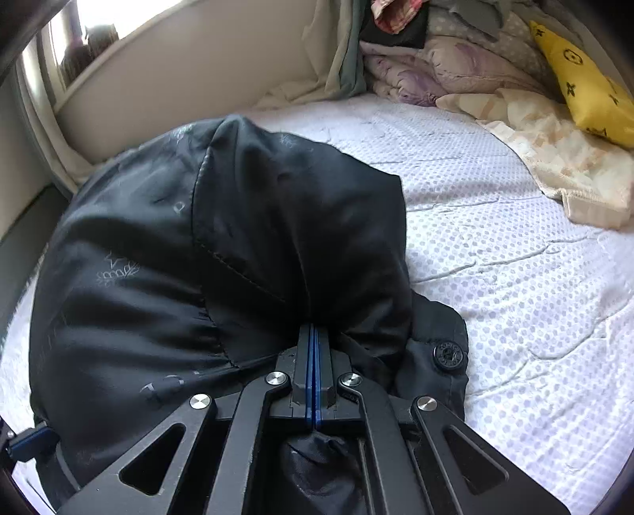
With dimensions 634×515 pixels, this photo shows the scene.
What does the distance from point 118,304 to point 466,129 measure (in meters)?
0.437

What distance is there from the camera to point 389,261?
0.106 meters

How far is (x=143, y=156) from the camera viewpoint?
12.5 centimetres

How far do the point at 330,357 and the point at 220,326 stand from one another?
5.0 cm

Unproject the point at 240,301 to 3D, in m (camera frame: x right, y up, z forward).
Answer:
(-0.033, -0.014, 0.106)

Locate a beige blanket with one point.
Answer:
[555, 159]

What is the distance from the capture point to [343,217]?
10.8cm

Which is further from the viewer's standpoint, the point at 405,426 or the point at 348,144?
the point at 348,144

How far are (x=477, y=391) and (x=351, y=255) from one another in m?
0.099

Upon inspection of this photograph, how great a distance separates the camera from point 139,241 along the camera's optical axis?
3.84 inches

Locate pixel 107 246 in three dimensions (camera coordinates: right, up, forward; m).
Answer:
(-0.109, 0.012, 0.095)

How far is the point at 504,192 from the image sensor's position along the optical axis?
17.2 cm

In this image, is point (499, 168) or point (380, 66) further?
point (380, 66)

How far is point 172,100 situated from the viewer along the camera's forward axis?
60.6 centimetres

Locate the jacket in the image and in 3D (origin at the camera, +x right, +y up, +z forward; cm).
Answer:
(198, 258), at (-5.1, 0.5, 10.1)

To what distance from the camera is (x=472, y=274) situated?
0.138 meters

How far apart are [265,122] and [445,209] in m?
0.478

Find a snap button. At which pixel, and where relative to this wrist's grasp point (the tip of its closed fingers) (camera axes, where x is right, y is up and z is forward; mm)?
(448, 355), offset (59, -1, -38)

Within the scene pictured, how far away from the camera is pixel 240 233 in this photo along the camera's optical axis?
0.346ft

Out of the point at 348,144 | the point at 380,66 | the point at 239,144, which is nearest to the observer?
the point at 239,144
